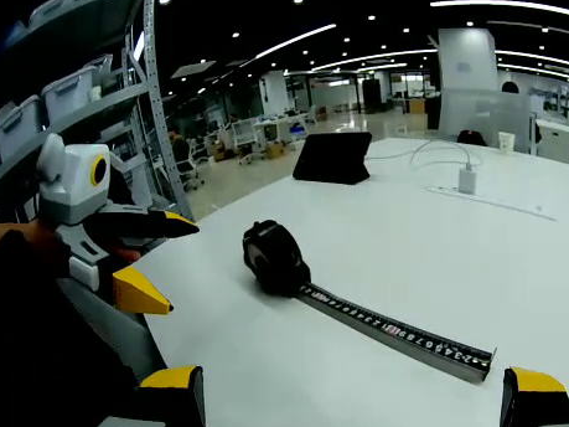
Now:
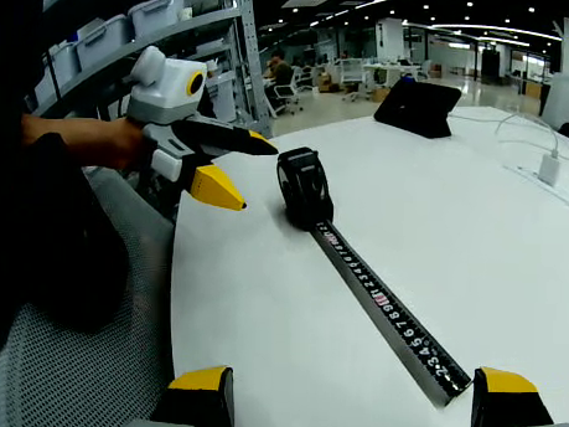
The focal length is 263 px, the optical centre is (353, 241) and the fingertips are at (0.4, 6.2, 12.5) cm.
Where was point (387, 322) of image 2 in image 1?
[408, 345]
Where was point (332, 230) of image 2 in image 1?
[317, 289]
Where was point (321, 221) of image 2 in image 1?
[303, 285]
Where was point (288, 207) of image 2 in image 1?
[262, 282]
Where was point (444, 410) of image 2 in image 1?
[481, 383]
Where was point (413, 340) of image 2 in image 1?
[435, 348]
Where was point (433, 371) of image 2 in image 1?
[462, 361]
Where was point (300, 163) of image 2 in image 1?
[271, 236]
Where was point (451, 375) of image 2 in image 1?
[476, 357]
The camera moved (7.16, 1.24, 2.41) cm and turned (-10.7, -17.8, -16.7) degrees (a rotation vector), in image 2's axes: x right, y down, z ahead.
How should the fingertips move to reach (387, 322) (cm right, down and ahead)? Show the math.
Same point in image 1: (408, 345)
Lens distortion: small
With the camera's turn undone = (408, 345) rotated by (10.7, 17.8, 16.7) degrees = (466, 323)
Shift in x = 466 - 387 = 79 px
Pixels from centre = 466 - 353 = 113 px
Depth = (focal length * move right - pixels from centre * move ahead) / shift = (263 * 7.16 - 113 * 2.41) / 79 = (1883.08 - 272.33) / 79 = 1610.75 / 79 = 20.4 cm
Right of the camera ≈ 2.7 cm
Down from the camera ≈ 6.5 cm
Offset = (right, down, depth) - fingertips = (2.7, 6.5, 20.4) - (0.4, 6.2, 12.5) = (2.3, 0.3, 7.9) cm
Between the fingers? no
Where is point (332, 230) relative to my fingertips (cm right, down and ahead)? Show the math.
Same point in image 1: (317, 289)
Lens distortion: small
With the camera's turn undone = (317, 289) rotated by (10.7, 17.8, 16.7) degrees = (393, 239)
Shift in x = 393 - 332 = 61 px
Pixels from centre = 393 - 353 = 40 px
Depth = (focal length * move right - pixels from centre * move ahead) / shift = (263 * 7.16 - 40 * 2.41) / 61 = (1883.08 - 96.4) / 61 = 1786.68 / 61 = 29.3 cm
Right of the camera = (x - centre x) * depth / focal length = (332 - 353) * 29.3 / 263 = -2.3 cm
Down from the camera = (y - centre y) * depth / focal length = (230 - 241) * 29.3 / 263 = -1.2 cm
Offset = (right, down, depth) - fingertips = (-2.3, -1.2, 29.3) - (0.4, 6.2, 12.5) = (-2.7, -7.4, 16.8) cm
Between the fingers? no
